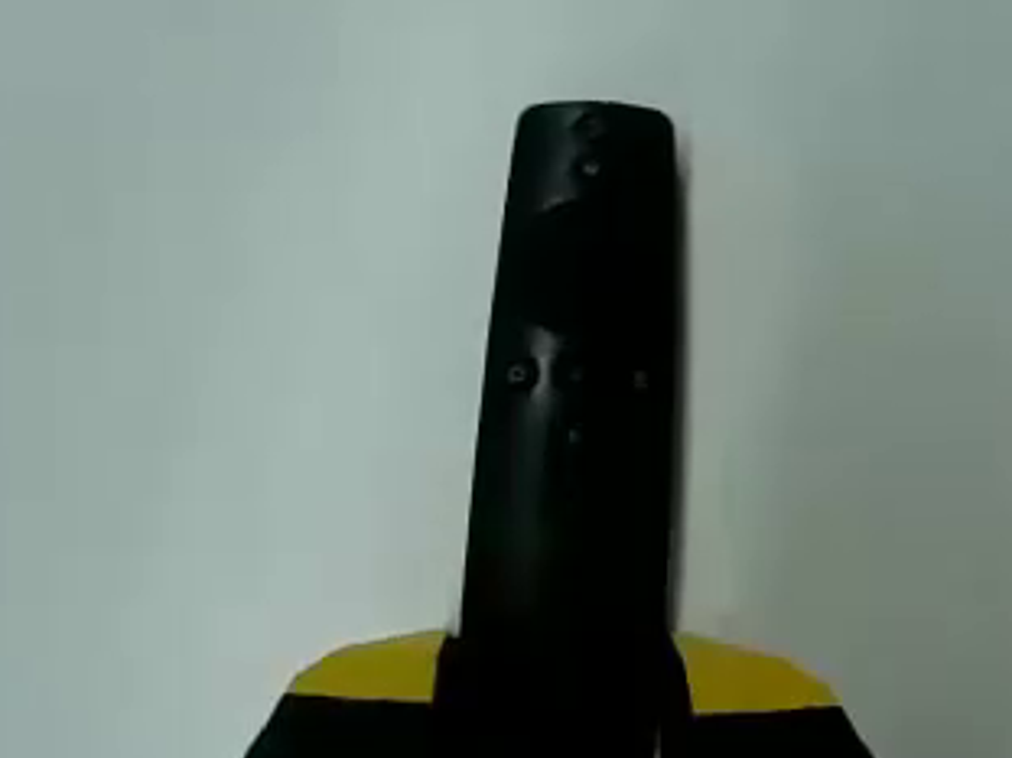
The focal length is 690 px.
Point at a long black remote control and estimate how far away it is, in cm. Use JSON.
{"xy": [554, 662], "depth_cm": 10.3}
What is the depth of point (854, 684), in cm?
11.6
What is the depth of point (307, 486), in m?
0.136
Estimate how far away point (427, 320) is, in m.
0.149
